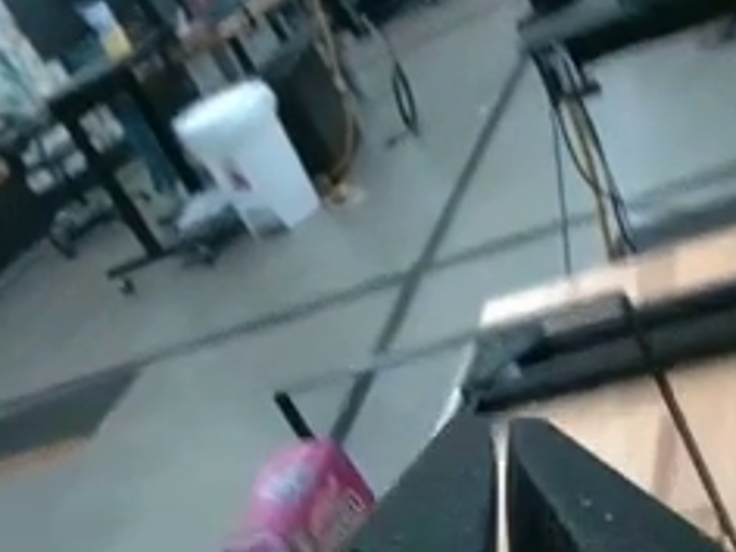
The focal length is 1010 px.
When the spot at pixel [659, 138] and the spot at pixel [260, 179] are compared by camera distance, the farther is the spot at pixel [260, 179].
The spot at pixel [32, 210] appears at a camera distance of 6.4 m.
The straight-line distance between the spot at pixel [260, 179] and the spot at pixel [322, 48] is 1.0 m.
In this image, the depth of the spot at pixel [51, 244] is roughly 6.4 m.
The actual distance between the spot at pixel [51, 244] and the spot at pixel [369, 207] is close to 3.0 m.
